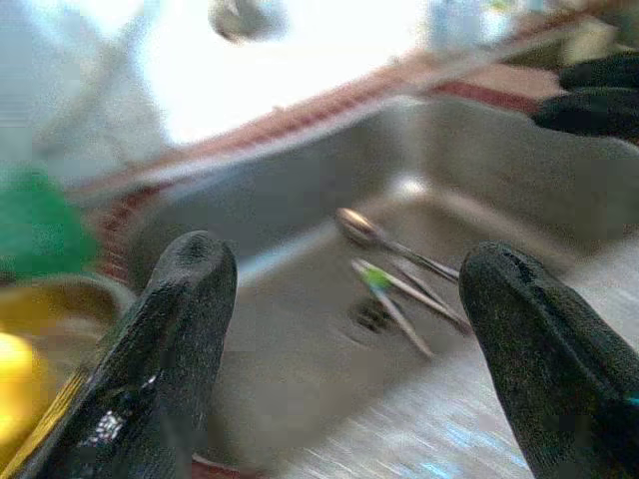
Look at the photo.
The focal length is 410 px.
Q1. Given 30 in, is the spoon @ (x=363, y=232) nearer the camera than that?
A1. Yes

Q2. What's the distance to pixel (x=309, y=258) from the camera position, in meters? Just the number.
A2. 0.502

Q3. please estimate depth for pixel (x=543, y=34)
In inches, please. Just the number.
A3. 21.7

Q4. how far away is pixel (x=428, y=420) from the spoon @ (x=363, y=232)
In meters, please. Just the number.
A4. 0.375

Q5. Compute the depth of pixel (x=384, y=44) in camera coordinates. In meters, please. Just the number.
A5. 0.555

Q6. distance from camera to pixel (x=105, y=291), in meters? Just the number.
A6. 0.259

